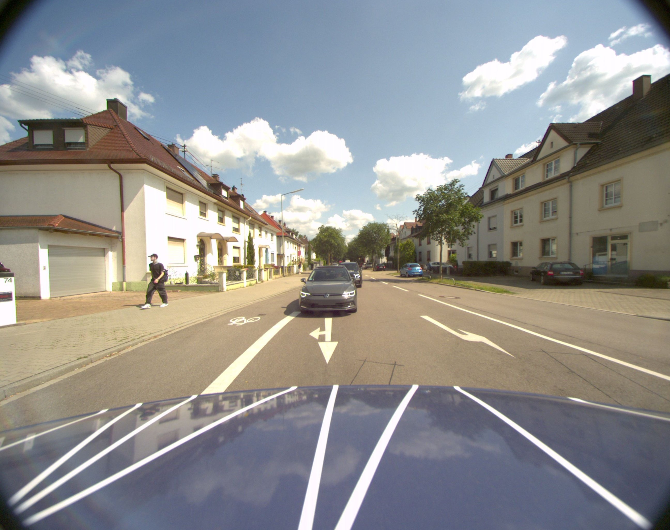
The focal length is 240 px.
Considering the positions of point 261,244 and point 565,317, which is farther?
point 261,244

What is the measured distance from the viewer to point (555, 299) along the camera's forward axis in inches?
419

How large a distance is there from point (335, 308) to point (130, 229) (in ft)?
38.4

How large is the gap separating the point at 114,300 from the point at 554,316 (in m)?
16.3

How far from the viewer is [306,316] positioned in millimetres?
6611

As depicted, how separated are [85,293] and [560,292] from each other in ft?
77.0

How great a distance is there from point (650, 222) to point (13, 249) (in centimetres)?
2889

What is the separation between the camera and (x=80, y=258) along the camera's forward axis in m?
10.5

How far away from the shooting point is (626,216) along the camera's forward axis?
1338cm

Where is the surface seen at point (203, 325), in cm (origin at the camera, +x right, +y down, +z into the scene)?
(-367, 162, 652)

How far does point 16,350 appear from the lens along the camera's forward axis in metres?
4.33

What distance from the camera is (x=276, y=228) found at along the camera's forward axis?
1446 inches

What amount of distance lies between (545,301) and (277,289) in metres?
13.3

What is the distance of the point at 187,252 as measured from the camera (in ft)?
48.9

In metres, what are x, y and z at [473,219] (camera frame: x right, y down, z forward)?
(10.13, -3.53, 17.32)

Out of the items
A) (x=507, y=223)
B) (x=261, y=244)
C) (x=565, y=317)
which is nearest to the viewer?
(x=565, y=317)

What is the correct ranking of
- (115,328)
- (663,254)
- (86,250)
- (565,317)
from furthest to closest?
(663,254) > (86,250) > (565,317) > (115,328)

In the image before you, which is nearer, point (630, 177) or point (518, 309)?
point (518, 309)

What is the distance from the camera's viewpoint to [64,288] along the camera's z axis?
9.85 m

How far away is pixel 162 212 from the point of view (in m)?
12.8

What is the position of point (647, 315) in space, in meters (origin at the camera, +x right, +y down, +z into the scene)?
(9.85, 1.51, 7.45)

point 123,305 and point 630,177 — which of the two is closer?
point 123,305

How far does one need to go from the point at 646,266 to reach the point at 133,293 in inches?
1048
